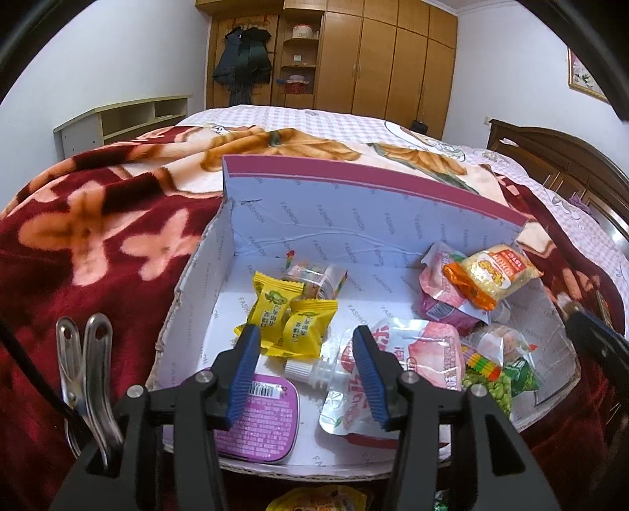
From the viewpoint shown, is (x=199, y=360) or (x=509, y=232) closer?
(x=199, y=360)

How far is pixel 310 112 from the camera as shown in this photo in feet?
2.63

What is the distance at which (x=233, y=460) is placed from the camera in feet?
0.27

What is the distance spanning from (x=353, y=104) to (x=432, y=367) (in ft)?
9.21

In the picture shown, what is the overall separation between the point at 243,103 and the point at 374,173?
3.23 metres

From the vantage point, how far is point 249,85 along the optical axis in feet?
7.64

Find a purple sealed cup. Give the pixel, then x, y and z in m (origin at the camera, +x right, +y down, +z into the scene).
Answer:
[259,428], at (-0.021, 0.075, 0.094)

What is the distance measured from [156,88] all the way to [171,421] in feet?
8.10

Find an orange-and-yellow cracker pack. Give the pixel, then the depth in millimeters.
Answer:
(491, 275), 138 millimeters

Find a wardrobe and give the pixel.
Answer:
(393, 59)

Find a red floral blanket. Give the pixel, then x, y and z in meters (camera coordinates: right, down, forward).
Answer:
(98,235), at (-0.223, -0.036, 0.188)

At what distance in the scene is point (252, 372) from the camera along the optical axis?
9.8 centimetres

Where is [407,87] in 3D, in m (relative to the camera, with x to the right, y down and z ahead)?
(1.171, -2.044, 1.959)

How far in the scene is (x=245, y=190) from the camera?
165 millimetres

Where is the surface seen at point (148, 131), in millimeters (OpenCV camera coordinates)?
(-1024, -907, 1146)

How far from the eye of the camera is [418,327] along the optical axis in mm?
122

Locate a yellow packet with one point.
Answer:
(322, 499)

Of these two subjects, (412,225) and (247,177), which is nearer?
(247,177)

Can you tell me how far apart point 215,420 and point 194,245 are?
0.550ft

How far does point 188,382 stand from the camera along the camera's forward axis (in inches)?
2.72

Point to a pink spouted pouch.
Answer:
[425, 349]

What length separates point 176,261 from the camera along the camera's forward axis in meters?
0.18

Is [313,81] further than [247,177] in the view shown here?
Yes
